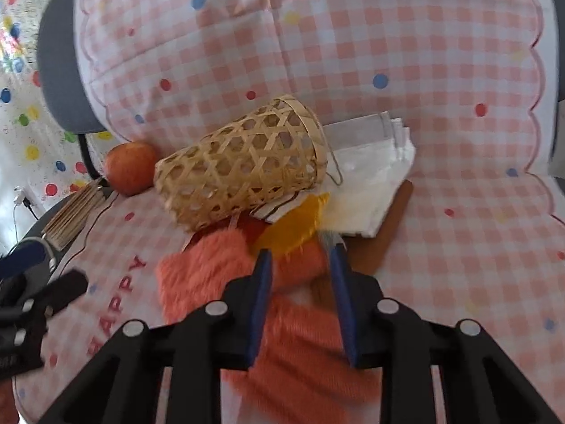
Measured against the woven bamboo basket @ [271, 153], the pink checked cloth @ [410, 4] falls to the right in the image.
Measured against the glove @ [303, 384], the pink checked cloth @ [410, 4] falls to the right in the image.
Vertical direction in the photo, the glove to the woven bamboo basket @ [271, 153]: up.
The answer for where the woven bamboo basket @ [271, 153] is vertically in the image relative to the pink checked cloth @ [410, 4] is down.
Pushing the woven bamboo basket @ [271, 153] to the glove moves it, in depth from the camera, closer
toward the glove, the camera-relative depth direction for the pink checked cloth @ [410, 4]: closer
